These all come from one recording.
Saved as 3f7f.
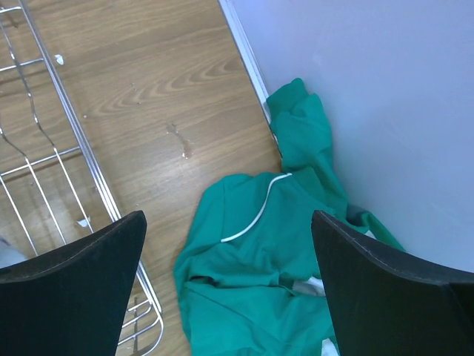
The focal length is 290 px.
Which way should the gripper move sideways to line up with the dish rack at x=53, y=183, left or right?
Left
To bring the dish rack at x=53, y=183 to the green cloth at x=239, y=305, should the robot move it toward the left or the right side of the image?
Right
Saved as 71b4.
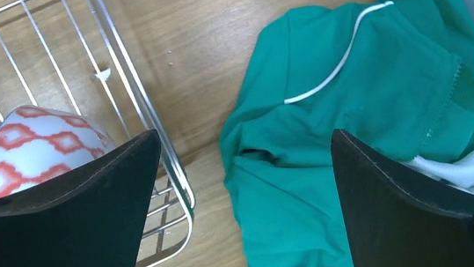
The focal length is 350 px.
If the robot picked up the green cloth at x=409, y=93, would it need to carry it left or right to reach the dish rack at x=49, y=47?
Left
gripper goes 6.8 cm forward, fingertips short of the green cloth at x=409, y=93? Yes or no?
Yes
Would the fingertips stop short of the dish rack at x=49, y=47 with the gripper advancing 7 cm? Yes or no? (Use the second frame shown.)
Yes
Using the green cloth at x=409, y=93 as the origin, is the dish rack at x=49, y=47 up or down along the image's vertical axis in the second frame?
Up
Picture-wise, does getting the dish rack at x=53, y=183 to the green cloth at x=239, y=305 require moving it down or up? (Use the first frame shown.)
Down
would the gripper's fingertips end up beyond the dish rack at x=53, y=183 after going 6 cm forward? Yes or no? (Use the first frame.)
No
